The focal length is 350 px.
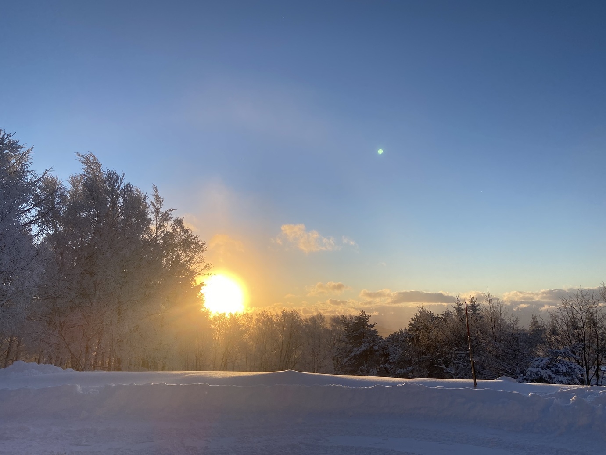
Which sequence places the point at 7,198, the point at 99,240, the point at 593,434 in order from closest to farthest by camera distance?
the point at 593,434
the point at 7,198
the point at 99,240

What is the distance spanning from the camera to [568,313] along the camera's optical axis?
27047mm

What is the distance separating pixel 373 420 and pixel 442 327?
3032 centimetres

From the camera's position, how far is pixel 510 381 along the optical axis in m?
12.5

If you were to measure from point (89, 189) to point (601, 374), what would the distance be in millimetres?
38002

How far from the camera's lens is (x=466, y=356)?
1287 inches

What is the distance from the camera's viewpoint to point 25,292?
15219 mm

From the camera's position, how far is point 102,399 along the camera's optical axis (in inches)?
355

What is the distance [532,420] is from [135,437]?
29.1 feet

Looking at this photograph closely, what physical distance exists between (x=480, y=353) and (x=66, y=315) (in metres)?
33.4

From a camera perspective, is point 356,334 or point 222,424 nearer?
point 222,424

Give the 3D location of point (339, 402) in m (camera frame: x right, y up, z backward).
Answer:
(0.97, -4.64, -9.30)

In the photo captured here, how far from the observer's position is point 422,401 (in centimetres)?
930

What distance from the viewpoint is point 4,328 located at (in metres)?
15.9

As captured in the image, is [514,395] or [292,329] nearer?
[514,395]

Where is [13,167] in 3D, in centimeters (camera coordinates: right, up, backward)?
(-1400, 288, -1695)

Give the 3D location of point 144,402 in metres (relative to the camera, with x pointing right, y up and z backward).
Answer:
(-4.04, -4.44, -8.92)

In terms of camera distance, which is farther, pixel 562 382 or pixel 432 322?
pixel 432 322

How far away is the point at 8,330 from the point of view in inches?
661

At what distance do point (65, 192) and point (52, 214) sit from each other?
1946 mm

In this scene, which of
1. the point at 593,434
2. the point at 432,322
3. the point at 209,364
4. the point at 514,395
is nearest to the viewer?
the point at 593,434

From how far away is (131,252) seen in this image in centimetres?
2059

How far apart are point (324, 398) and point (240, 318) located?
56826 millimetres
